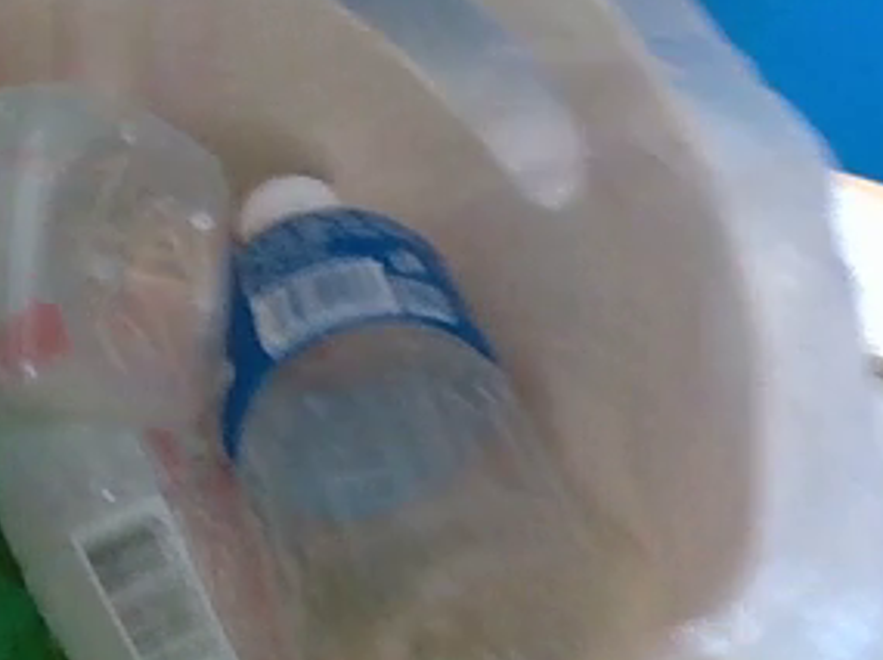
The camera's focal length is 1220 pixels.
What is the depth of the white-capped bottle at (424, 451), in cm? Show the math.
Real size ≈ 6.1 cm
Opposite edges: (264, 518), (521, 411)
Size in the image = sqrt((521 - 264)^2 + (518 - 411)^2) = 278 px
Distance = focal length * real size / size in the image = 1220 * 6.1 / 278 = 26.8 cm
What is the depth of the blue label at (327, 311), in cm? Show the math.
Real size ≈ 5.3 cm
Opposite edges: (229, 350), (443, 267)
Size in the image = sqrt((443 - 229)^2 + (350 - 267)^2) = 230 px
Distance = focal length * real size / size in the image = 1220 * 5.3 / 230 = 28.1 cm
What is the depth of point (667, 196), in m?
0.250
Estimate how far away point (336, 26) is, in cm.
30.0
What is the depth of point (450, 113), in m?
0.296
